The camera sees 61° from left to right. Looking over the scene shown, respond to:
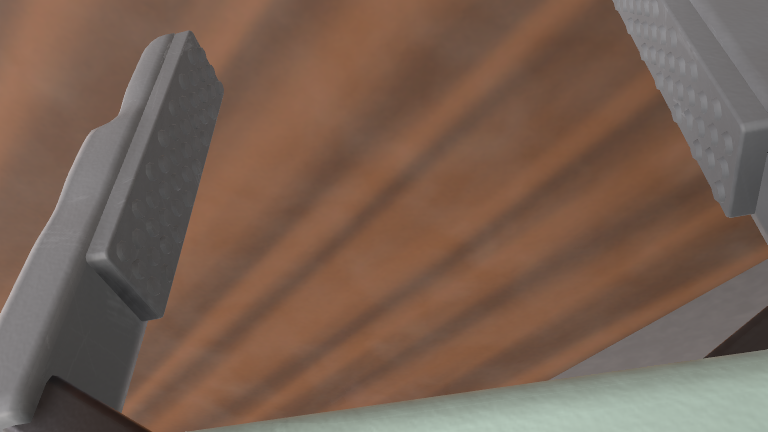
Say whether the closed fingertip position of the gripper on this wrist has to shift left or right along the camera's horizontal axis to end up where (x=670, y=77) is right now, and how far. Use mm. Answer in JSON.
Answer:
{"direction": "right", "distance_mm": 40}

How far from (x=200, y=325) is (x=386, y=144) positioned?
18.7cm

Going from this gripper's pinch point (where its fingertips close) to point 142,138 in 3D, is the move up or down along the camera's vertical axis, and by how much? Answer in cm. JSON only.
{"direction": "down", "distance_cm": 2.7}

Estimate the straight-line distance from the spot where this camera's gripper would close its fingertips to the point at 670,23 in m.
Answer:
0.054

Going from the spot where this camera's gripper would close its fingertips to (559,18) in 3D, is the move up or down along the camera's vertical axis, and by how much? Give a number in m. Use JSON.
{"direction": "up", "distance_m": 0.040}

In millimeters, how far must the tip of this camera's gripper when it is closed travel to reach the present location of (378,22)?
140

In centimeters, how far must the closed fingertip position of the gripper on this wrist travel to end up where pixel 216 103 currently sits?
4.2

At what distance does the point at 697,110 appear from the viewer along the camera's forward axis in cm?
8.6

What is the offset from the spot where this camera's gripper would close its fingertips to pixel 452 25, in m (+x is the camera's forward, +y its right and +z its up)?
(0.136, 0.025, 0.037)

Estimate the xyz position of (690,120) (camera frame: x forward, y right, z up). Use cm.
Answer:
(9.1, 4.3, 1.3)

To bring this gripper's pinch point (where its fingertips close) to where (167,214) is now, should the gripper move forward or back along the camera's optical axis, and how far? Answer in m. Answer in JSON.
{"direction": "back", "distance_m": 0.023}

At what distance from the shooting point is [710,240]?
360mm

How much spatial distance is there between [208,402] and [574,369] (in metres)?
1.604

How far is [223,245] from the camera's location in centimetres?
35.8

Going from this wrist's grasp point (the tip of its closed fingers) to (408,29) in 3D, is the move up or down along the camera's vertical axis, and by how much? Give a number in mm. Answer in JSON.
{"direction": "up", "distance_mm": 36}

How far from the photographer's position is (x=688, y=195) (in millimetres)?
335

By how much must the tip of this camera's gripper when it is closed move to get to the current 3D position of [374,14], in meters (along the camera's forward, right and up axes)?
(0.132, -0.007, 0.040)

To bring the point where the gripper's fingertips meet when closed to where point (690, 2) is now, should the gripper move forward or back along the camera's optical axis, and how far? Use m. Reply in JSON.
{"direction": "back", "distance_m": 0.036}

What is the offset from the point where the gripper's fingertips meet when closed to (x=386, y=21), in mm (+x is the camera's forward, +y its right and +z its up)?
(134, -2, 38)

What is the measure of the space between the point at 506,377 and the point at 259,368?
0.173 meters
